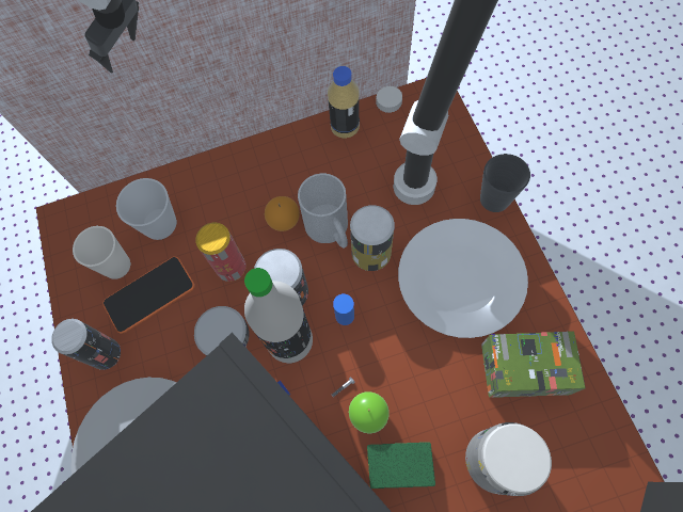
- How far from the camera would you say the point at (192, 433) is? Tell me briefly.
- Looks like 374 mm.
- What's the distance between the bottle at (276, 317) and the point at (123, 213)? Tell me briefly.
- Around 392 mm, point to point.
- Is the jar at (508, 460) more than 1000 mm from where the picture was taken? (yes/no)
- No.
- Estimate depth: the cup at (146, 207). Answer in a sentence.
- The camera is 1003 mm from the cup at (146, 207).
